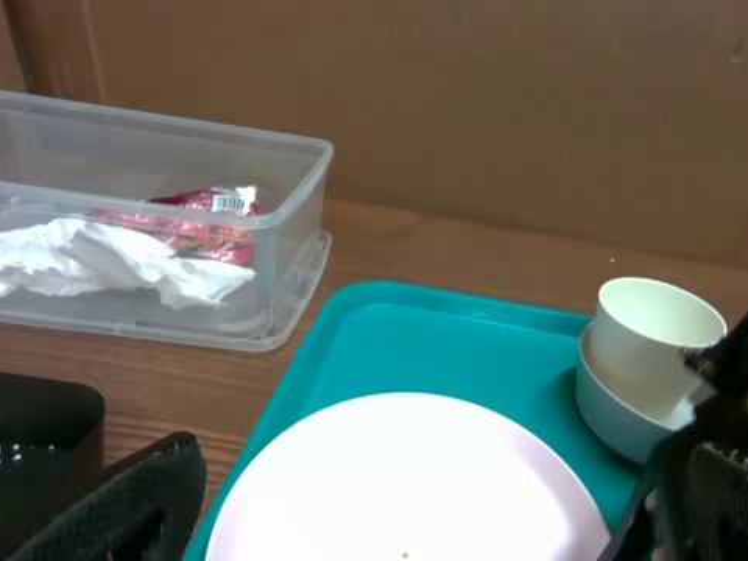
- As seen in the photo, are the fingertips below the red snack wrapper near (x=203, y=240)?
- Yes
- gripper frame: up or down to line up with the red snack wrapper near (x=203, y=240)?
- Down
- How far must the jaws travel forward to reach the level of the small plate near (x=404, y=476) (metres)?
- Approx. 0.129 m
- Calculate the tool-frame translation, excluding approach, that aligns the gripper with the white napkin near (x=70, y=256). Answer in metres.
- 0.255 m to the left, 0.061 m down
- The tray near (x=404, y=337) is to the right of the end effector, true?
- No
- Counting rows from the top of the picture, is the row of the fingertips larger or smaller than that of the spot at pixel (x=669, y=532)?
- Smaller
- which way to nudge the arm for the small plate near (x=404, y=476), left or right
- Left
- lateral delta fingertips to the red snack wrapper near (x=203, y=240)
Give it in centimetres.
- 15.6 cm to the left
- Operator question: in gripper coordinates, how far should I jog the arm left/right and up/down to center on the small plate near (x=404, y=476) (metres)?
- 0.024 m to the left, 0.143 m down
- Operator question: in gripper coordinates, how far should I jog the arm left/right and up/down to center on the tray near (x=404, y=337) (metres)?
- 0.035 m to the left, 0.140 m down
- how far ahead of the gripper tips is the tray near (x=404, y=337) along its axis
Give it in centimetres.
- Approx. 26.4 cm
